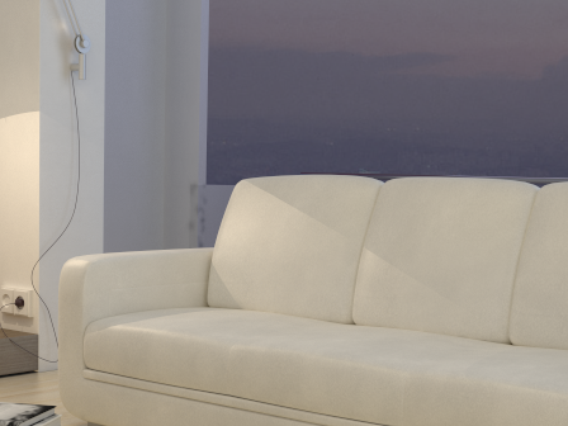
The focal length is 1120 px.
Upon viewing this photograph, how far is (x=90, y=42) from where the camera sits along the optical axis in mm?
4790

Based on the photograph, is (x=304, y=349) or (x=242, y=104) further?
(x=242, y=104)

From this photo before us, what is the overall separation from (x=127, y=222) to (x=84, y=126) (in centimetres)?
280

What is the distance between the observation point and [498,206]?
343cm

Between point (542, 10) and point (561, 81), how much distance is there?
0.71 meters

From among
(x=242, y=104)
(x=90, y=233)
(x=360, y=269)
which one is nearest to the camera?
(x=360, y=269)

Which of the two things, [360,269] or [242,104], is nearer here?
[360,269]

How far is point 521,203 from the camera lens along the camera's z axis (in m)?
3.41

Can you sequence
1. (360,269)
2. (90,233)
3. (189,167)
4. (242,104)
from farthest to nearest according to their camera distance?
(242,104) → (189,167) → (90,233) → (360,269)

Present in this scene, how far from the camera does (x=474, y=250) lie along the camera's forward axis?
341 centimetres

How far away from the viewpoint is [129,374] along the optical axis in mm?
3521

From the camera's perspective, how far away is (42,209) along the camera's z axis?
4707 millimetres

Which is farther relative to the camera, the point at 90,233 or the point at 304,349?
the point at 90,233

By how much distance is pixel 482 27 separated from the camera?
36.2 feet

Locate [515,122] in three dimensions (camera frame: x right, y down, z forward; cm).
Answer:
(227, -89, 1105)

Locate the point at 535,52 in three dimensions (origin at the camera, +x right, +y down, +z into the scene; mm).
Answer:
(2459, -1562, 11036)

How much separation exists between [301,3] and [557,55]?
255cm

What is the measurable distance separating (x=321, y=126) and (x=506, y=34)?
201 cm

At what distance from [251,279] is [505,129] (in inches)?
298

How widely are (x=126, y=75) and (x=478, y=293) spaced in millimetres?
4660

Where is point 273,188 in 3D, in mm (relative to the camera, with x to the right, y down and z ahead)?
(-38, -87, 4019)

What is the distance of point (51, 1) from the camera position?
4.71 metres

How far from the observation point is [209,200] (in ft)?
25.5
